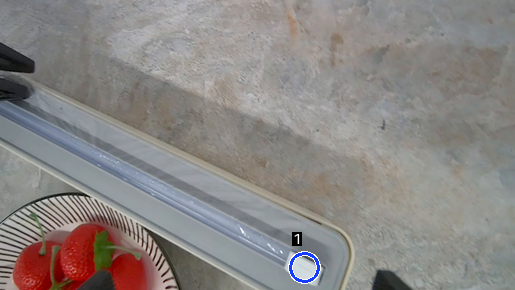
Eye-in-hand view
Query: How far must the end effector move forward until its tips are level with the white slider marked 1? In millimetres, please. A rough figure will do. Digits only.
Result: 48
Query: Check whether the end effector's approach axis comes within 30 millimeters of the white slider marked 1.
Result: Nope.
